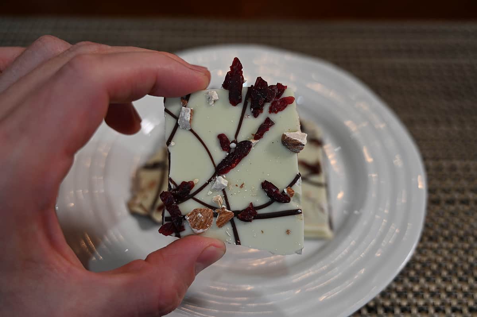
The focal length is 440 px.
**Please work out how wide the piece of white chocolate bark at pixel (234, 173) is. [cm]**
about 5.7 cm

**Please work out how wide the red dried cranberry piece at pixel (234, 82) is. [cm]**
about 0.8 cm

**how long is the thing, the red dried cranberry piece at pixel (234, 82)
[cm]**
about 1.8 cm

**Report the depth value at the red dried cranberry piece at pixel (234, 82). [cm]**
about 16.5 cm

